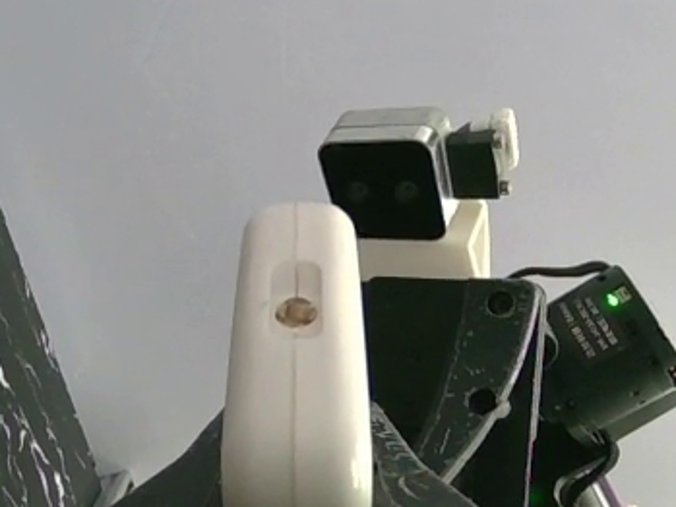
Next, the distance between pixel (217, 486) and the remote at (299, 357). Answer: Approx. 0.9 in.
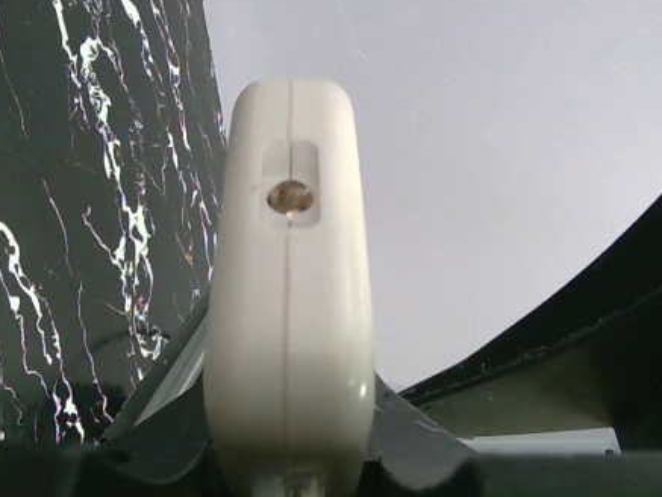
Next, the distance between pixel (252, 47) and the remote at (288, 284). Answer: Approx. 25.0 in.
